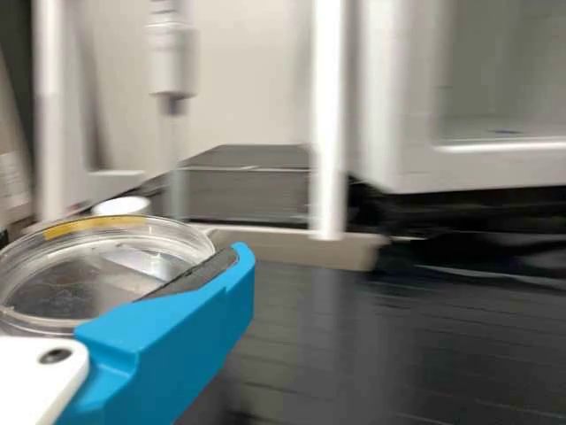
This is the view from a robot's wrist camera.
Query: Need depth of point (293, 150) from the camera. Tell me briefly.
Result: 73.6 cm or so.
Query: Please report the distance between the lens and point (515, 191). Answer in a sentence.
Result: The depth is 32.0 cm.
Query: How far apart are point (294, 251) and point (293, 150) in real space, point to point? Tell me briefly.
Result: Approximately 44.1 cm.
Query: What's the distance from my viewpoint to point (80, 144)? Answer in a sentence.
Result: The depth is 39.5 cm.
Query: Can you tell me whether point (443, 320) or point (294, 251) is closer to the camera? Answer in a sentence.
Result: Point (443, 320) is nearer.
